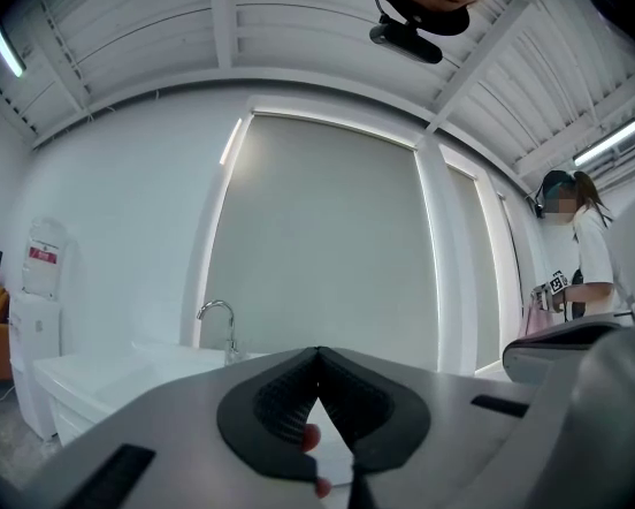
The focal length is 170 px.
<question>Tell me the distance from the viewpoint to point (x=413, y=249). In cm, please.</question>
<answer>108.3</answer>
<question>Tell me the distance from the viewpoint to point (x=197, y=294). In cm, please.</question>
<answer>72.3</answer>
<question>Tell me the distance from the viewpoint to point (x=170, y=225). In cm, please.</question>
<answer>68.7</answer>
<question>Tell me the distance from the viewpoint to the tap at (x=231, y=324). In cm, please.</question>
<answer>57.8</answer>
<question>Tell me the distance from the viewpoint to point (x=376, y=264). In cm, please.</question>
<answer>99.7</answer>
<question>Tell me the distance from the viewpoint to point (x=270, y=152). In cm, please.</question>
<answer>106.7</answer>
